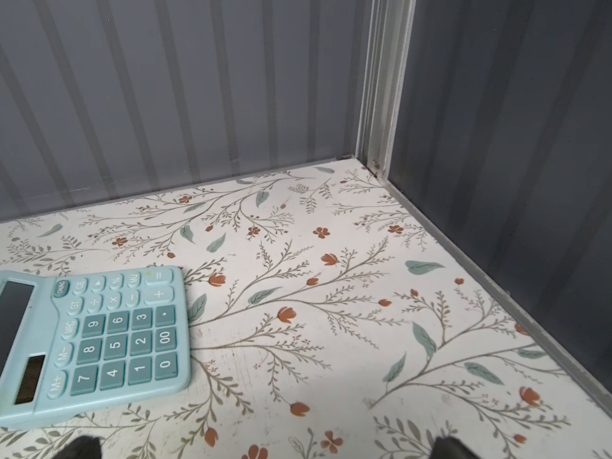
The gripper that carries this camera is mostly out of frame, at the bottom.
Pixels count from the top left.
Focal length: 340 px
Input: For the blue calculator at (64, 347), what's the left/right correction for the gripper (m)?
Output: 0.137 left
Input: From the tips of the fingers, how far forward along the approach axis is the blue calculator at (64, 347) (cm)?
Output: 12.4
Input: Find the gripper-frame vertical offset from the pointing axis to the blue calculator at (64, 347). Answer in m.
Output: 0.068 down
